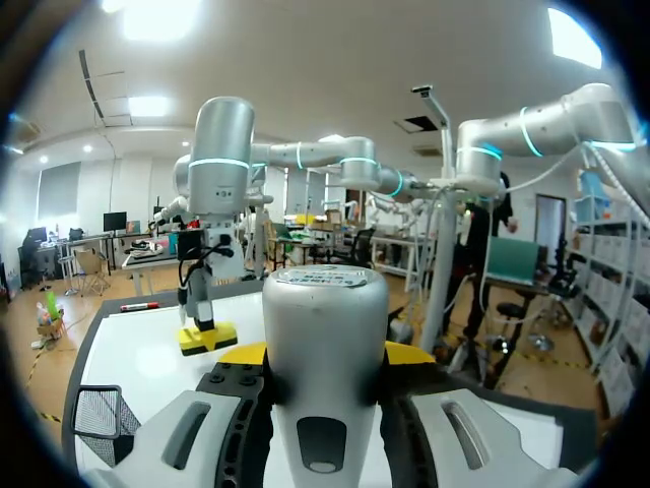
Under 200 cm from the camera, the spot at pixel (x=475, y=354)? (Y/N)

Y.

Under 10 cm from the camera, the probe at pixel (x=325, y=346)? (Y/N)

Y.

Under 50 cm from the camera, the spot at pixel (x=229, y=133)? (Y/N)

Y.

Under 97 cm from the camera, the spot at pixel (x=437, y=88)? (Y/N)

N.

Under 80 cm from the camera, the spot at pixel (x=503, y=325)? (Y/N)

N.

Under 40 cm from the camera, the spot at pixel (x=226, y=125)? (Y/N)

Y.

